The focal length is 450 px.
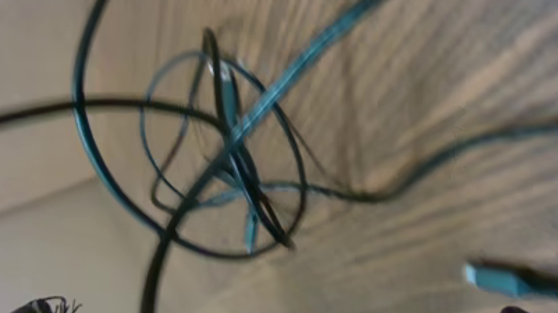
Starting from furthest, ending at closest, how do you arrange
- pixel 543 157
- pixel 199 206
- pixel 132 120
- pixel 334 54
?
pixel 132 120, pixel 199 206, pixel 334 54, pixel 543 157

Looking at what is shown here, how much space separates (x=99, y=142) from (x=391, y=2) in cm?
75.6

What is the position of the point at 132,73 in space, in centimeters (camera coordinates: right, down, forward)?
(-16.2, -9.3, 50.4)

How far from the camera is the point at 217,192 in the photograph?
43.5 cm

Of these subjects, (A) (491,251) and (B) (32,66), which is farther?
(B) (32,66)

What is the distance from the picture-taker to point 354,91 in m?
0.22

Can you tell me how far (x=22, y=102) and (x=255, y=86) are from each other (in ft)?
1.66

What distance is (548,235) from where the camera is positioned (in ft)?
0.55

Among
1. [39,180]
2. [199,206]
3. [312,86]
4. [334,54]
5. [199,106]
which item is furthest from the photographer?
[39,180]

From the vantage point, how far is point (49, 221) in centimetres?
101.7

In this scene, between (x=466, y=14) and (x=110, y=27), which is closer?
(x=466, y=14)

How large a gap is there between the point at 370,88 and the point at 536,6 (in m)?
0.08

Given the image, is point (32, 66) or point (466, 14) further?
point (32, 66)

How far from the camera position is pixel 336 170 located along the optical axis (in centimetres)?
26.3

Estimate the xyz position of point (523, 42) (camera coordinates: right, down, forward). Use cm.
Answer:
(8.1, -3.8, 14.8)

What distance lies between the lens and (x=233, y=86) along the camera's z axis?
32.3cm

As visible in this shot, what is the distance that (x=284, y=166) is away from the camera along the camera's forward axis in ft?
1.01

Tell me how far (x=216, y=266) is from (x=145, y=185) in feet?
0.67

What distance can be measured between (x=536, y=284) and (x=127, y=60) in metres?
0.46

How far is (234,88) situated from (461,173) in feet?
0.59

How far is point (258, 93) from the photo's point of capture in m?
0.30

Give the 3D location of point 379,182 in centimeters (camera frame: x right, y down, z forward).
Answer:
(5.2, 1.4, 23.5)

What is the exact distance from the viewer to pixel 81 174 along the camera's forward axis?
97.9 cm
